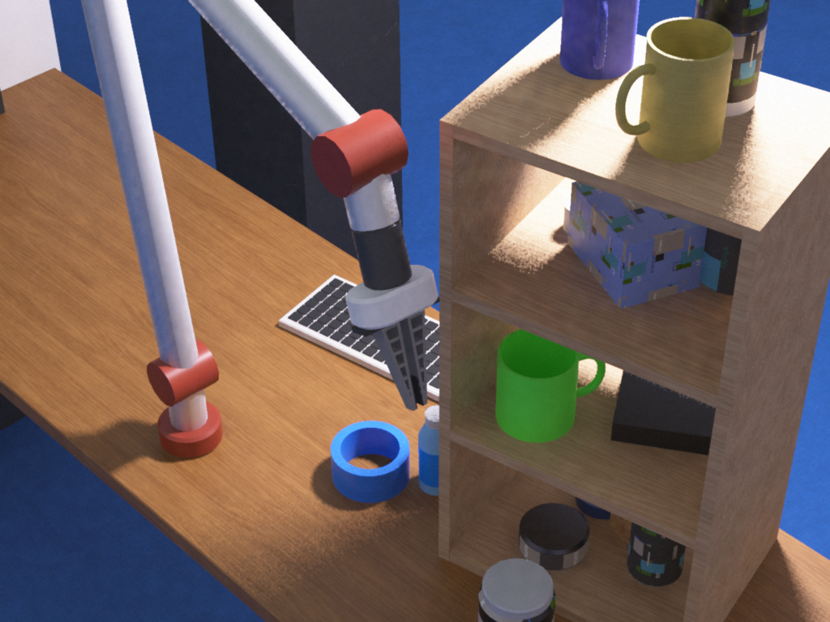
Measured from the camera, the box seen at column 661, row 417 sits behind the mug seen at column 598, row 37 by 0.8 ft.
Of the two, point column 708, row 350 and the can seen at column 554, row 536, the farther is the can seen at column 554, row 536.
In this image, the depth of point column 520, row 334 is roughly 5.9 ft.
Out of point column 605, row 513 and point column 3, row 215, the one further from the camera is point column 3, row 215.
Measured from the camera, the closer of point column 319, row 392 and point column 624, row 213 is point column 624, row 213.
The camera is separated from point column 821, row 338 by 10.7 ft.
